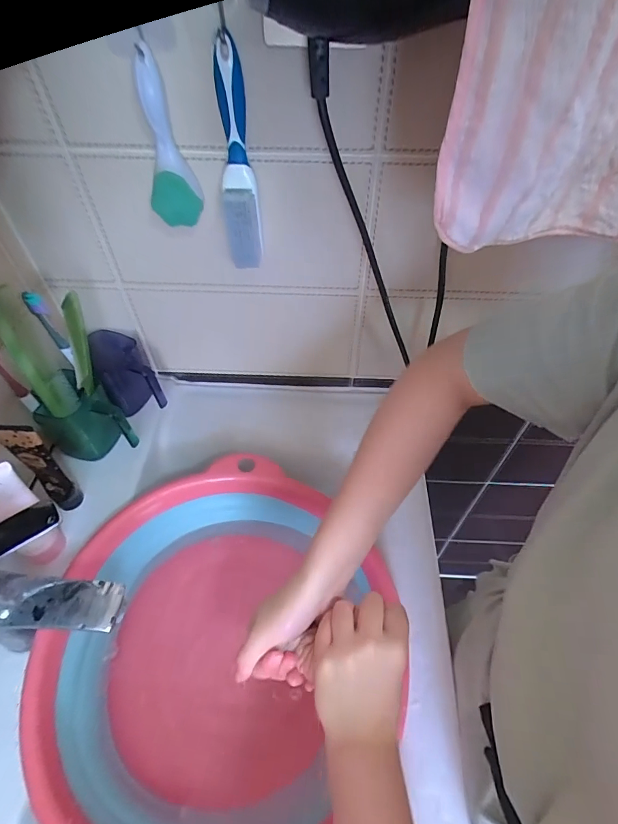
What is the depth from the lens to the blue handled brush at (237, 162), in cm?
38.7
